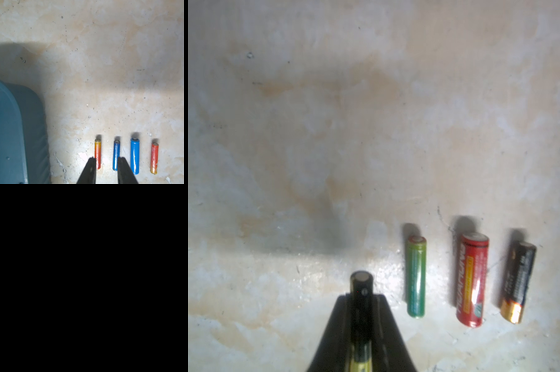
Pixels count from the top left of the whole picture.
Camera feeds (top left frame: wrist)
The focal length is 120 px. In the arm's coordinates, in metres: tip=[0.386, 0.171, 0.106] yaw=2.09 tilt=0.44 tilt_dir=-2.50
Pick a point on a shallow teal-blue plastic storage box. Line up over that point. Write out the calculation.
Shallow teal-blue plastic storage box: at (3, 108)
Spot straight below the gripper: (104, 130)
Offset right in the picture ≈ -0.165 m
Offset up in the picture ≈ 0.031 m
Picture right, in the arm's axes = (cos(yaw), sin(yaw)) = (cos(2.09), sin(2.09)) = (-0.496, 0.868)
Picture up, in the arm's axes = (-sin(yaw), cos(yaw)) = (-0.868, -0.496)
Move = offset right × picture right + offset up × picture up = -0.165 × (-0.496, 0.868) + 0.031 × (-0.868, -0.496) = (0.055, -0.159) m
Goal = tip + move = (0.386, 0.171) + (0.055, -0.159) = (0.441, 0.012) m
Distance to move = √(0.055² + (-0.159)²) = 0.168 m
Lined up already (within 0.02 m)? 0.168 ≥ 0.02, so no
